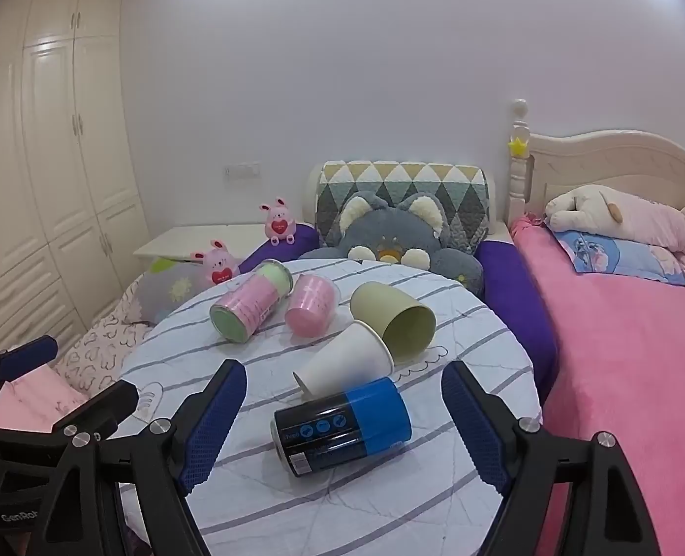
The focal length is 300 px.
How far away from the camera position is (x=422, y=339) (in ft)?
1.157

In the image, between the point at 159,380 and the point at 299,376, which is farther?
the point at 159,380

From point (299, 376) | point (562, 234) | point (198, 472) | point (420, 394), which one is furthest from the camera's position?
point (562, 234)

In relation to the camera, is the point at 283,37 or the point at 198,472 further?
the point at 283,37

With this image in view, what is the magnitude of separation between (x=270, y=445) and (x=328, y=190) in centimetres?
102.4

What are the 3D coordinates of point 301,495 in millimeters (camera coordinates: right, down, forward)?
(-35, 185, 208)

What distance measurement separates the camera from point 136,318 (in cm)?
112.5

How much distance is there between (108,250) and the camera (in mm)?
1519

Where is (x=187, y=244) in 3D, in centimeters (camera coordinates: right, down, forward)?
(-81.0, -18.2, 144.1)

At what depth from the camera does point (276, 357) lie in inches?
14.49

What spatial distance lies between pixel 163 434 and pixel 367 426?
0.182 m

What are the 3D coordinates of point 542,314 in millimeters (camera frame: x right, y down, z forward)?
(469, 84, 599)

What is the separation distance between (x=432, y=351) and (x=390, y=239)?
0.657 m

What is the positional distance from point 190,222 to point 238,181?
50.0 centimetres

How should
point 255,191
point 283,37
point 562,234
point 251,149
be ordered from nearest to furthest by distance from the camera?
point 562,234, point 283,37, point 251,149, point 255,191

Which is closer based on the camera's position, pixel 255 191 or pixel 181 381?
pixel 181 381

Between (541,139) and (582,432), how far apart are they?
3.363 feet

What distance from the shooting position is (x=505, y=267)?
800 mm

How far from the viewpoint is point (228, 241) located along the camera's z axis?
4.586ft

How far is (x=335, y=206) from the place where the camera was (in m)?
1.135

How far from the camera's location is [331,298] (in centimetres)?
40.8

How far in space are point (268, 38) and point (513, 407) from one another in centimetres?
152.7

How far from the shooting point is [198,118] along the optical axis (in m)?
1.326
